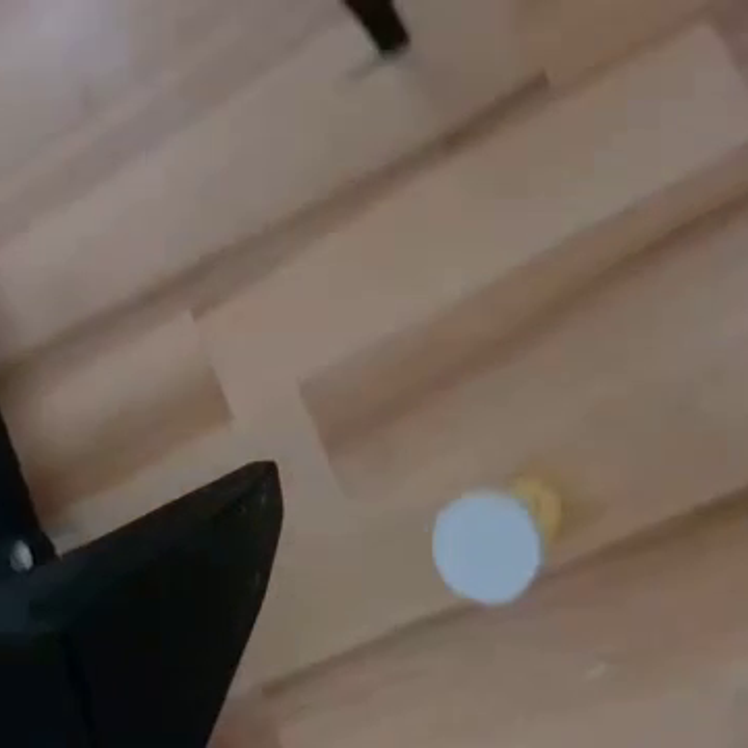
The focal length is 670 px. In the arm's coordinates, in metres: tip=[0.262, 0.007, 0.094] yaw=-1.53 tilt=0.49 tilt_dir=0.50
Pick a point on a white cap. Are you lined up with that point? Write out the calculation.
White cap: pixel (487, 532)
Going straight down, the gripper lands at: (576, 467)
Gap right in the picture ≈ -0.017 m
Gap up in the picture ≈ -0.012 m
Picture right, in the arm's axes = (cos(yaw), sin(yaw)) = (cos(-1.53), sin(-1.53)) = (0.041, -0.999)
Picture up, in the arm's axes = (-sin(yaw), cos(yaw)) = (0.999, 0.041)
Move = gap right × picture right + gap up × picture up = -0.017 × (0.041, -0.999) + (-0.012) × (0.999, 0.041) = (-0.013, 0.016) m
Target = tip + move = (0.262, 0.007) + (-0.013, 0.016) = (0.249, 0.023) m
Length of the move = √((-0.013)² + 0.016²) = 0.021 m
Lined up (within 0.02 m)? 0.021 ≥ 0.02, so no
